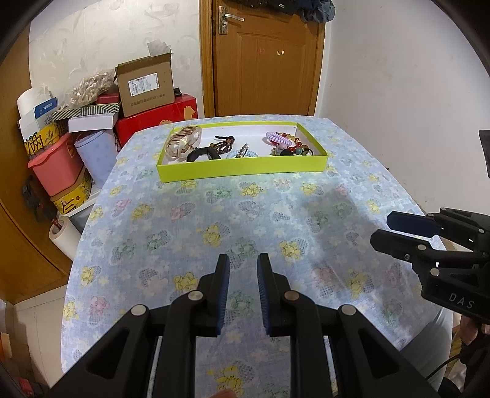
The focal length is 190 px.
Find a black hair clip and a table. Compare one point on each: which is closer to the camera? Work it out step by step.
Black hair clip: pixel (200, 152), depth ≈ 31.2 cm
Table: pixel (214, 220), depth ≈ 22.7 cm
Depths: 22.7 < 31.2
Closer to the camera: table
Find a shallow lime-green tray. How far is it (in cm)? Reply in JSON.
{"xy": [242, 168], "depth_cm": 28.0}
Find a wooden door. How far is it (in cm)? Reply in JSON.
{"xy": [266, 58], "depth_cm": 84.8}
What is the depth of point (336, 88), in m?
1.096
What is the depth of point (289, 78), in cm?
101.6
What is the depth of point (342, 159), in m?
0.338
